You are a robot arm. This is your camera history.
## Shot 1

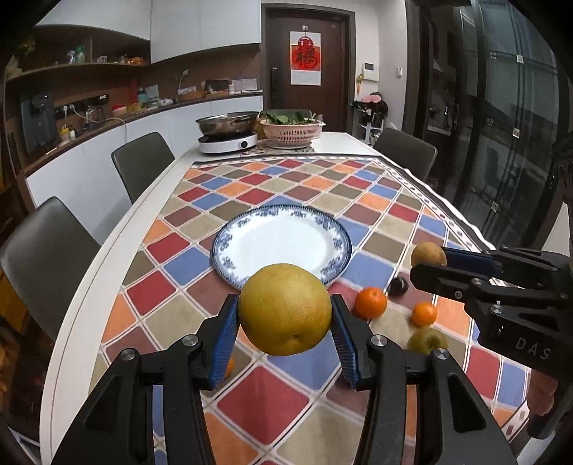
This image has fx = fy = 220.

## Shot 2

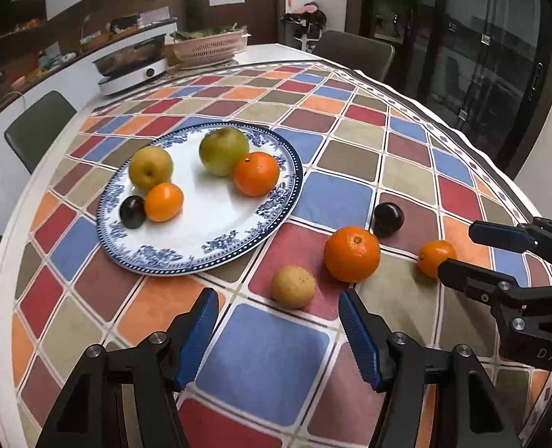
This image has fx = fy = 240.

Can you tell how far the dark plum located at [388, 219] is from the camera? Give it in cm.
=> 18 cm
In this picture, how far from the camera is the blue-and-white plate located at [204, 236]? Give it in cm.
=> 18 cm
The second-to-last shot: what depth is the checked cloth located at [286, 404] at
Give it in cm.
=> 17 cm
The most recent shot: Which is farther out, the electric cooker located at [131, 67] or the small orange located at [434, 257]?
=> the electric cooker
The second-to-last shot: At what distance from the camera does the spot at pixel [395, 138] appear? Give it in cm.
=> 80 cm
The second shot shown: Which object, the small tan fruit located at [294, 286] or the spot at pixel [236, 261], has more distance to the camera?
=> the spot at pixel [236, 261]
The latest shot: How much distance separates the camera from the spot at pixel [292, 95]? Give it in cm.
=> 39 cm
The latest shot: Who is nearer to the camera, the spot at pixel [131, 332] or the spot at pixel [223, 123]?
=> the spot at pixel [131, 332]
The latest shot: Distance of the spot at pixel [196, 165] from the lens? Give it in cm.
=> 25 cm
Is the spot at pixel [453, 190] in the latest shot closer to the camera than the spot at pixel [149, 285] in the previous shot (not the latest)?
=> yes
